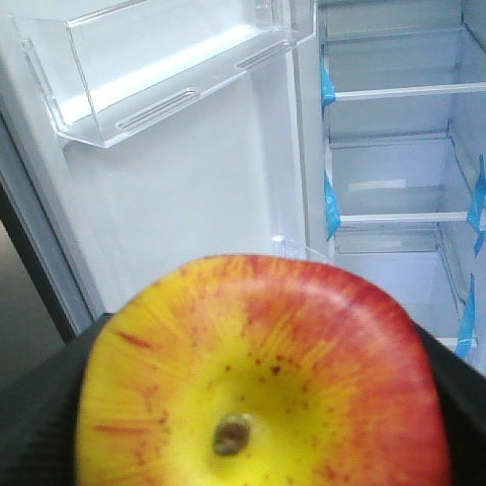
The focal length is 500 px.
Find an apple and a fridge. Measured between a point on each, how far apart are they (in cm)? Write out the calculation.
Apple: at (253, 370), depth ≈ 8.4 cm
Fridge: at (368, 137), depth ≈ 121.8 cm
Offset in the image plane ≈ 36.1 cm
Depth offset = 121.8 − 8.4 = 113.4 cm
Total distance = √(offset in the image plane² + depth offset²) = √(36.1² + 113.4²) = 119.0 cm
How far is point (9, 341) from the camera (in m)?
1.709
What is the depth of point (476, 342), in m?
1.026
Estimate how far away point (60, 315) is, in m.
0.484
